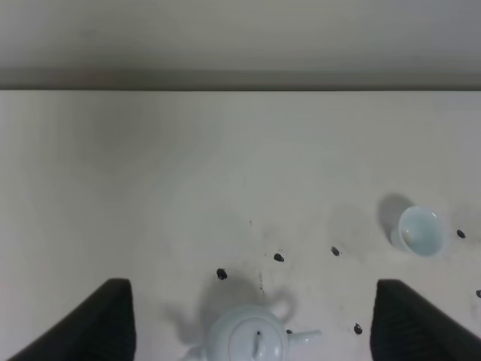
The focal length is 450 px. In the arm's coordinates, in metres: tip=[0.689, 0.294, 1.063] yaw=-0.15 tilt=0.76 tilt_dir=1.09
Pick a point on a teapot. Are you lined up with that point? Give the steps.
Teapot: pixel (248, 334)
Spot straight below the gripper: (140, 318)
Offset right in the picture ≈ 0.080 m
Offset up in the picture ≈ -0.014 m
Picture right, in the arm's axes = (cos(yaw), sin(yaw)) = (cos(-0.15), sin(-0.15)) = (0.989, -0.149)
Picture up, in the arm's axes = (-sin(yaw), cos(yaw)) = (0.149, 0.989)
Move = offset right * picture right + offset up * picture up = 0.080 * (0.989, -0.149) + (-0.014) * (0.149, 0.989) = (0.077, -0.026) m
New position = tip + move = (0.689, 0.294) + (0.077, -0.026) = (0.766, 0.268) m
Length of the move = sqrt(0.077^2 + (-0.026)^2) = 0.081 m
Lined up (within 0.02 m)? 0.081 >= 0.02, so no
